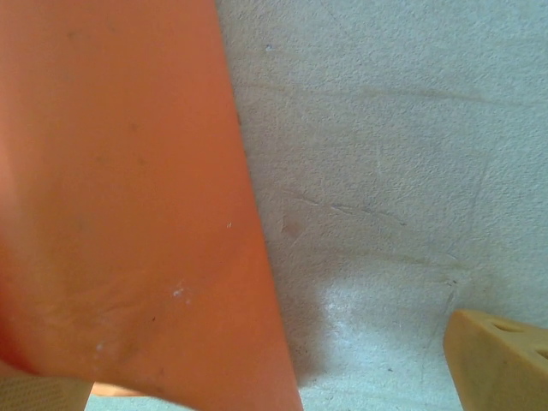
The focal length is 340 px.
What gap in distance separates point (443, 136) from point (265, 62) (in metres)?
0.051

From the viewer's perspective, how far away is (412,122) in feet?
0.283

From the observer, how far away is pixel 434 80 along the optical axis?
0.083m

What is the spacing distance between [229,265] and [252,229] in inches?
0.50

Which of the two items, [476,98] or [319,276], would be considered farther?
[319,276]

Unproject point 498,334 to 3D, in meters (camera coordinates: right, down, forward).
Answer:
(0.051, 0.029, 0.075)

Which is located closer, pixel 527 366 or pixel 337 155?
pixel 527 366

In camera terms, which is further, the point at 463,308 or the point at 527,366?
the point at 463,308

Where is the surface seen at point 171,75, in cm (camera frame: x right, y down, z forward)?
(-2.7, -3.4, 9.0)

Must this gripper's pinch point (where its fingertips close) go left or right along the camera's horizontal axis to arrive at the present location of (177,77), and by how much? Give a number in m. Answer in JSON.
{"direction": "left", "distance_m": 0.026}

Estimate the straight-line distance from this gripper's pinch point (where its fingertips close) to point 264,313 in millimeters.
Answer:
12

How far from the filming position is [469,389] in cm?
8.4

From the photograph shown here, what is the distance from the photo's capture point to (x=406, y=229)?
9.2 centimetres

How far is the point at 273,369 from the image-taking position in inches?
4.16

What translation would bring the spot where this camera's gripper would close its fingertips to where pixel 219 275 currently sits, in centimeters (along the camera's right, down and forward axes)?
(-1.6, -1.3, 0.4)

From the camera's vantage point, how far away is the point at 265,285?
105 mm

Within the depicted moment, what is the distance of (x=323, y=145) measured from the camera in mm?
94

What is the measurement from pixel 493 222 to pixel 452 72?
0.039 metres

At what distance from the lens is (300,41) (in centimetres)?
9.0

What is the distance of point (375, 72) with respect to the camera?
3.39 inches

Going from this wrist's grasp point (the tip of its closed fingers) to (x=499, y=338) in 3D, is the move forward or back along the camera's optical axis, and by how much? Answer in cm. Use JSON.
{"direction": "back", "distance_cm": 2.0}

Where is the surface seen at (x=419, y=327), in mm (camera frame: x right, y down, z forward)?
(43, 36, 97)

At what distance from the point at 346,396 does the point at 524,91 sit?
3.95 inches

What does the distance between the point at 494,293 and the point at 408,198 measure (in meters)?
0.034

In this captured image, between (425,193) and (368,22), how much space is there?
0.151 ft
